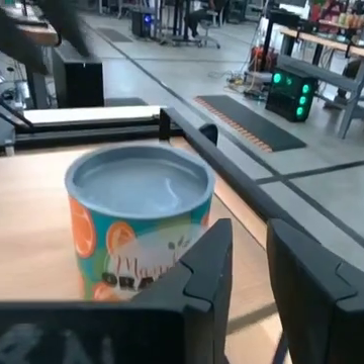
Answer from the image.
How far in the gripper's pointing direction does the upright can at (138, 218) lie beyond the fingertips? Approximately 13mm.
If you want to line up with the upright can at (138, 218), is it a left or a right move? The answer is left.
